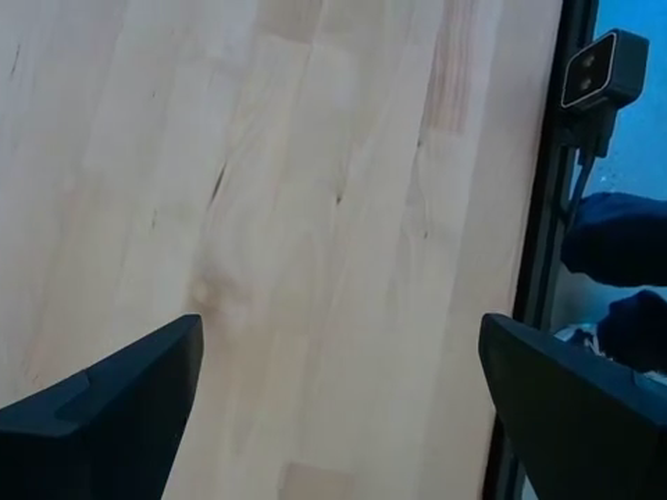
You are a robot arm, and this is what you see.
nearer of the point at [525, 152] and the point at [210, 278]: point at [210, 278]
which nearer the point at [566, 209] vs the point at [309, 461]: point at [309, 461]
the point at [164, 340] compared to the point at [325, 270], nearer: point at [164, 340]
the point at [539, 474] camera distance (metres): 0.086
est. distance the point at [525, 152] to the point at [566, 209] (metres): 0.053
